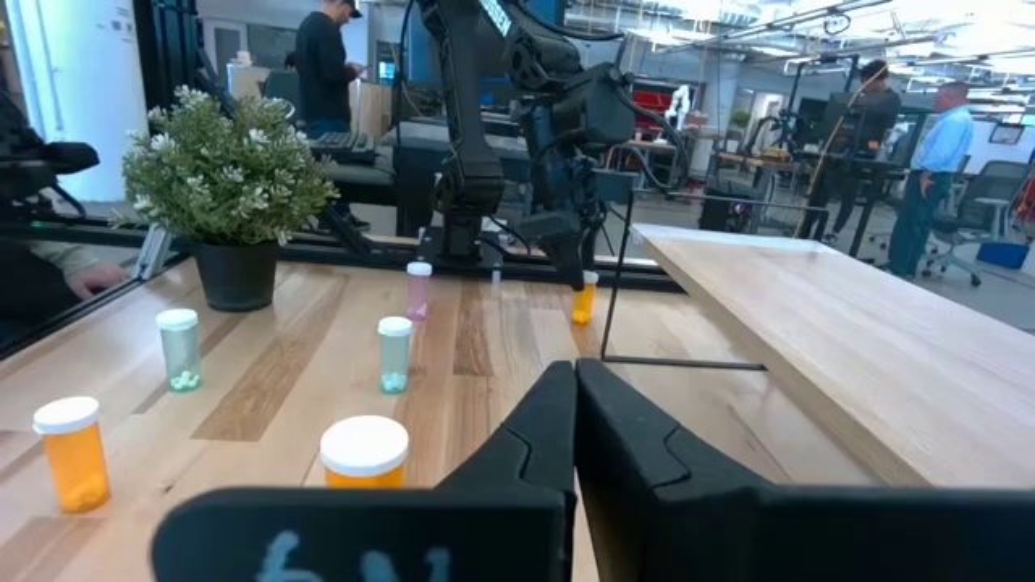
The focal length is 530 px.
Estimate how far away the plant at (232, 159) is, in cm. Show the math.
Real span ≈ 14.3 cm
Opposite edges: (220, 243), (241, 99)
Span in the image = √((241 - 220)² + (243 - 99)²) = 146 px
Depth = focal length × real span / span in the image = 530 × 14.3 / 146 = 51.9 cm
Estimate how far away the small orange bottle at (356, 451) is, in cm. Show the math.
Real span ≈ 4.3 cm
Opposite edges: (321, 451), (406, 451)
Span in the image = 406 - 321 = 85 px
Depth = focal length × real span / span in the image = 530 × 4.3 / 85 = 26.8 cm
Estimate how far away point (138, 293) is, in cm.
57.0
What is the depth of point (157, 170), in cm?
46.8
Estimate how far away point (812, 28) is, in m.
4.032
